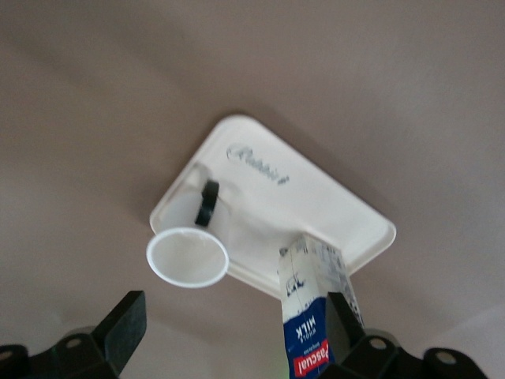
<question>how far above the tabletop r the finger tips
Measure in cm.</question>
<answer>The tips are 23.9 cm up.</answer>
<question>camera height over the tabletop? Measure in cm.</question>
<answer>The camera is at 34.3 cm.</answer>
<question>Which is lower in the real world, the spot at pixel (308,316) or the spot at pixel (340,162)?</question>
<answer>It's the spot at pixel (340,162).</answer>
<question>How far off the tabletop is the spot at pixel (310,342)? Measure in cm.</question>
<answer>Its height is 15.9 cm.</answer>
